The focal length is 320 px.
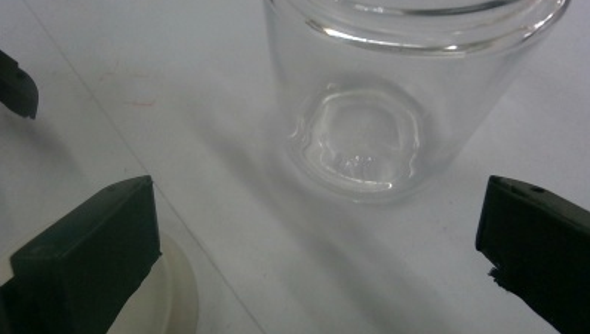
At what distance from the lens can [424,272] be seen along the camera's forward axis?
5.35 inches

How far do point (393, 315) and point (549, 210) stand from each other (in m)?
0.077

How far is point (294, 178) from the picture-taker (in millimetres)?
161

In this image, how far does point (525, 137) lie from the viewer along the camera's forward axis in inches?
6.63

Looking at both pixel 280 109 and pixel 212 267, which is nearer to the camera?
pixel 212 267

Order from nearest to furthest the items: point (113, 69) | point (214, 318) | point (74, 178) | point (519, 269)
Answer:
point (519, 269), point (214, 318), point (74, 178), point (113, 69)

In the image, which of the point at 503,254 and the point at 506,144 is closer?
the point at 503,254

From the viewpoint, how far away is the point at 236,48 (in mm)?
211

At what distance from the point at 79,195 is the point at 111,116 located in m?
0.050

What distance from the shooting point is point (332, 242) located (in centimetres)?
14.4

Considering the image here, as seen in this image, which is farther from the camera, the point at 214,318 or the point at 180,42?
the point at 180,42

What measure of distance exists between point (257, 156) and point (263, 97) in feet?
0.136

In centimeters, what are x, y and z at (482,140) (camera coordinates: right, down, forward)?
(9.7, -1.4, 16.9)

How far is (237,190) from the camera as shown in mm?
159

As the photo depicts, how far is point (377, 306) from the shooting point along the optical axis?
0.130 m

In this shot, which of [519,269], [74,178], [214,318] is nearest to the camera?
[519,269]

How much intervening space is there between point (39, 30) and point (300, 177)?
0.225 m

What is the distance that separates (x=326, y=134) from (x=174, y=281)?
0.103m

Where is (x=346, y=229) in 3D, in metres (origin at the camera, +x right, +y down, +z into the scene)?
(0.023, 0.028, 0.147)

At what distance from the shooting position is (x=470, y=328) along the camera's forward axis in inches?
4.90

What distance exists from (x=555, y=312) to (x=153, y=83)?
209 mm

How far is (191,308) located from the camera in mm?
130

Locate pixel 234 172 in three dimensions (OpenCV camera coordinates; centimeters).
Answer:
(-3.1, 0.3, 16.4)
